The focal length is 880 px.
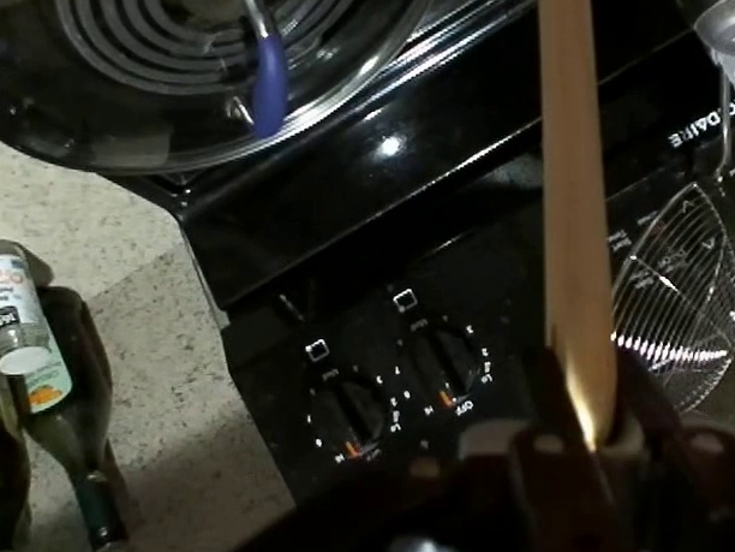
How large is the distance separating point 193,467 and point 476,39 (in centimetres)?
43.3

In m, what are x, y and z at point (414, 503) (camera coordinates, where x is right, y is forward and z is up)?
(0.006, 0.111, -0.029)

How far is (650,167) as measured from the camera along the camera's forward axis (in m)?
0.565

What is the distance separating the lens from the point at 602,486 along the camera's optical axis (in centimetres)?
10.9

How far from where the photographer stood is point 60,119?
0.557 m

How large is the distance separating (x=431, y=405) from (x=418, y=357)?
3.3cm

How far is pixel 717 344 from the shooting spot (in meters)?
0.452

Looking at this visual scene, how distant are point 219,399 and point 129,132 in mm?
283

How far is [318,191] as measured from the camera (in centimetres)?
67.1

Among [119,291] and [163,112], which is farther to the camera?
[119,291]

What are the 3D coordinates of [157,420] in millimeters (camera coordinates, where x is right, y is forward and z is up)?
(-189, 803, -131)

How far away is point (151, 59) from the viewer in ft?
1.757

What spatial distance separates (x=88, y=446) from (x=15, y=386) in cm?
8.1

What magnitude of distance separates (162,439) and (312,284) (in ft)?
0.789

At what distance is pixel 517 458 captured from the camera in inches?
4.80

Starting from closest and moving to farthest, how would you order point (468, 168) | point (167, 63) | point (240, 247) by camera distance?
point (167, 63) → point (468, 168) → point (240, 247)

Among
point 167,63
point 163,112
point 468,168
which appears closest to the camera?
point 167,63

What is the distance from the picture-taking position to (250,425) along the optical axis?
2.524 ft

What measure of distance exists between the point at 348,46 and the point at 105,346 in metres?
0.401

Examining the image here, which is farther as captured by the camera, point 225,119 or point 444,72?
point 444,72

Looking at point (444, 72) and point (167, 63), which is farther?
point (444, 72)

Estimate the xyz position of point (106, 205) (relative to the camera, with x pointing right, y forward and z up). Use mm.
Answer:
(-215, 745, 58)

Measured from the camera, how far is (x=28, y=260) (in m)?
0.771
